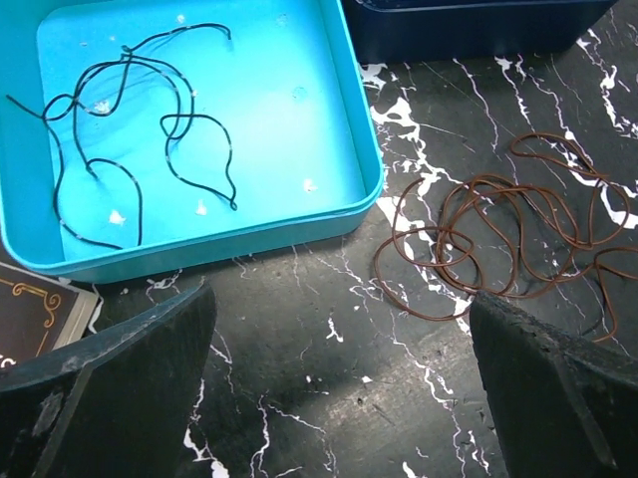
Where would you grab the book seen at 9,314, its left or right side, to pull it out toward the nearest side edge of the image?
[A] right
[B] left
[B] left
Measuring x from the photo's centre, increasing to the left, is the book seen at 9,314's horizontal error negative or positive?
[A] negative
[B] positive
[B] positive
